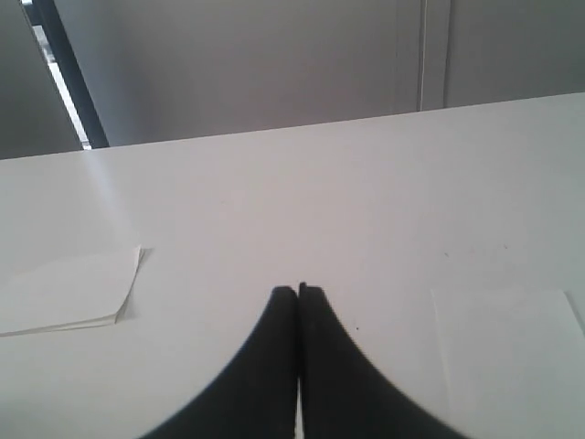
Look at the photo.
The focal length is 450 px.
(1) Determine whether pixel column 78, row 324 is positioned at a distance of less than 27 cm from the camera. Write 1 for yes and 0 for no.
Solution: 0
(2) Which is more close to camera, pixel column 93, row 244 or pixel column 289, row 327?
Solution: pixel column 289, row 327
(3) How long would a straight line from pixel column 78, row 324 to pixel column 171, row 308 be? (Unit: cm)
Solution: 8.3
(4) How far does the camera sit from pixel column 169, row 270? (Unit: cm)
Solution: 46.4
